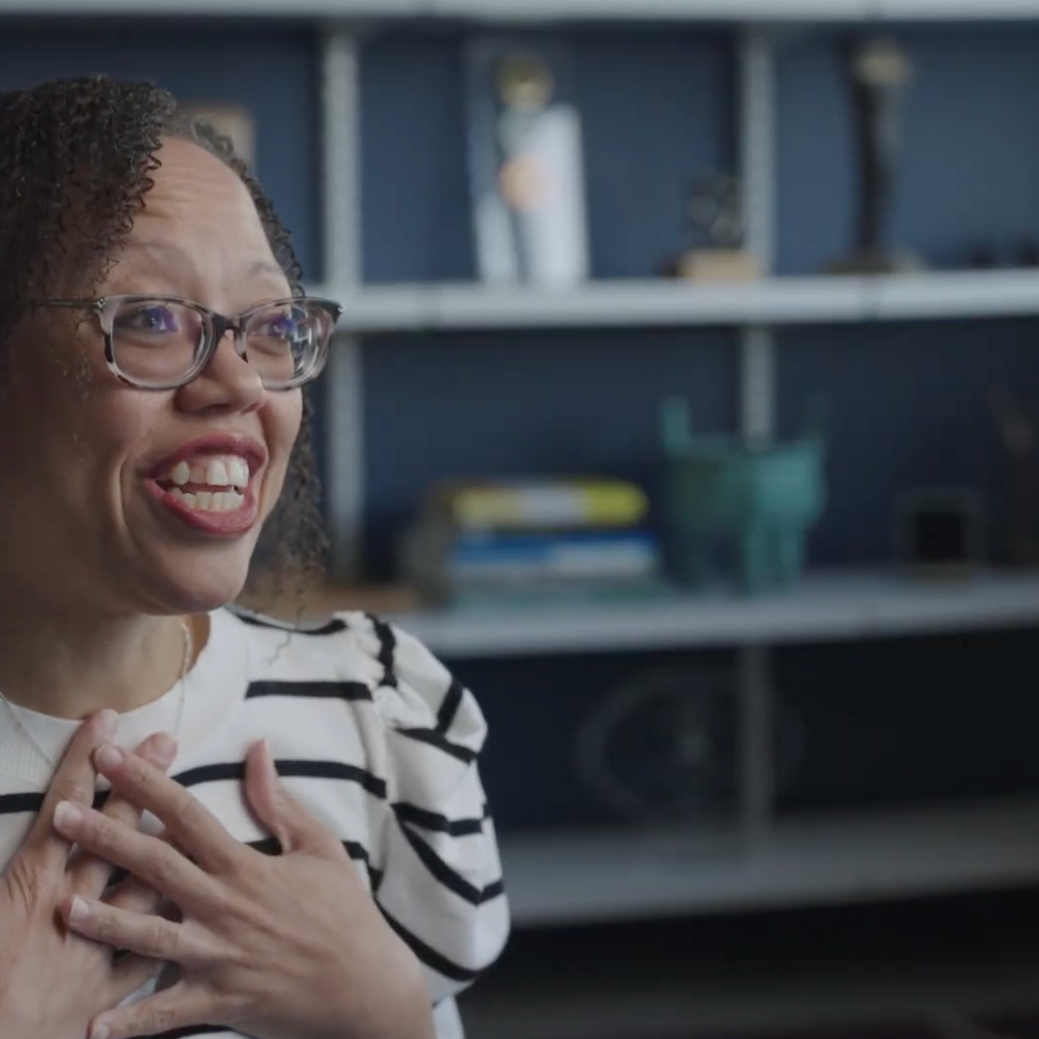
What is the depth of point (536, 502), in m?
2.861
